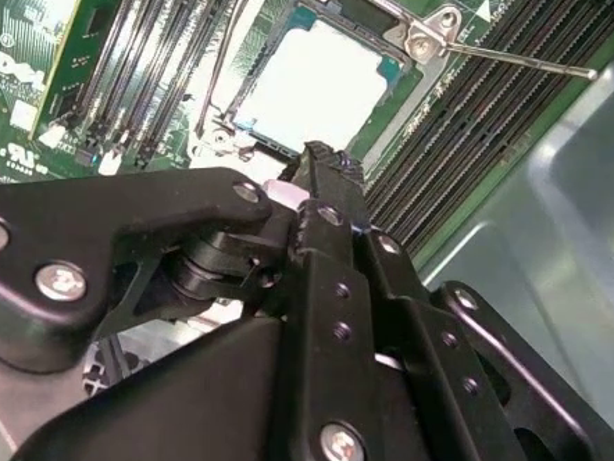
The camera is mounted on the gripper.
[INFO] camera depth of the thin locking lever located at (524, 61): 20 centimetres.
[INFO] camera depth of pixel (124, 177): 9 centimetres.
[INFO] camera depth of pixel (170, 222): 9 centimetres.
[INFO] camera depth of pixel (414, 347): 9 centimetres.
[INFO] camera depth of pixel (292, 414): 7 centimetres.
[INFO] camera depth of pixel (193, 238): 10 centimetres.
